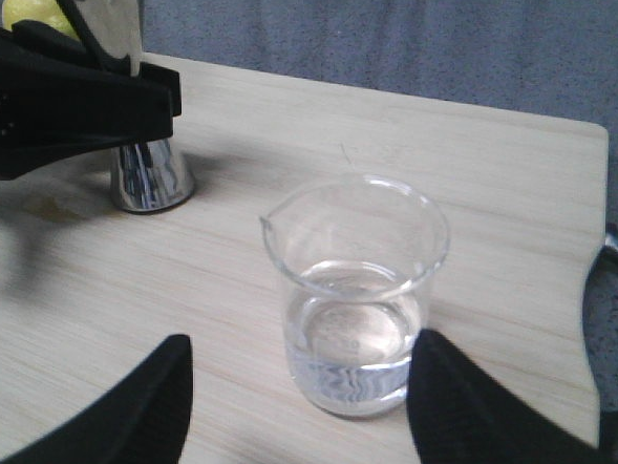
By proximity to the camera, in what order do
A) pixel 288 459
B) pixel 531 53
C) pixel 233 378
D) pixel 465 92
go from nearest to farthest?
pixel 288 459
pixel 233 378
pixel 465 92
pixel 531 53

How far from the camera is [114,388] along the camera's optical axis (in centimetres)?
8.8

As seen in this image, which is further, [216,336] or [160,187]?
[160,187]

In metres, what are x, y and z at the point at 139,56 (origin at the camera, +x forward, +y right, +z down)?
(0.216, -0.071, -0.074)

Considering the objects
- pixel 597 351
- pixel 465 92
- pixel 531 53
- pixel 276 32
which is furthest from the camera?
pixel 276 32

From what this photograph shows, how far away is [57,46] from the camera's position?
0.721ft

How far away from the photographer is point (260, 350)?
7.01 inches

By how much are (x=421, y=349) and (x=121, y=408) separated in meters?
0.059

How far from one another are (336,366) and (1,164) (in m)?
0.147

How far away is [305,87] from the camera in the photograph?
33.2cm

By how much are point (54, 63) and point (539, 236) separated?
8.04 inches

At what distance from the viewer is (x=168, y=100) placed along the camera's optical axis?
0.715 ft

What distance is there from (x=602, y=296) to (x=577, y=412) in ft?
0.248

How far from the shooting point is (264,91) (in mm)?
332

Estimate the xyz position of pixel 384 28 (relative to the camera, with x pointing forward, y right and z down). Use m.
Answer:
(0.453, 0.066, -0.178)

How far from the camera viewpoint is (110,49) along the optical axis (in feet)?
0.671

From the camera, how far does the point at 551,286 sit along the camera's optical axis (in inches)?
7.67

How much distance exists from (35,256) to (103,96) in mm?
77

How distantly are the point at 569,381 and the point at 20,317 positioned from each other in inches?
7.71

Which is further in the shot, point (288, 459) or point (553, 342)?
point (553, 342)

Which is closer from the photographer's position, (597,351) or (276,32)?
(597,351)

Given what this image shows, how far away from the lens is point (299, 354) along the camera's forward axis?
165 millimetres

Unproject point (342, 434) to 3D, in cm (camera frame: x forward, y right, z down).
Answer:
(15.4, 1.0, 6.0)
